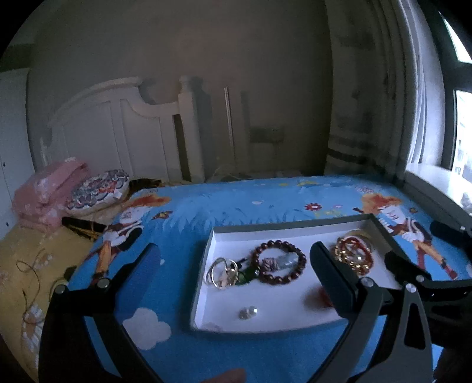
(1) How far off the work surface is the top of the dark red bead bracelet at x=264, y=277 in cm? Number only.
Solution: 1.6
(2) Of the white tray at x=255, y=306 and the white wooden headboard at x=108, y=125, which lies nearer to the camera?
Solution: white tray
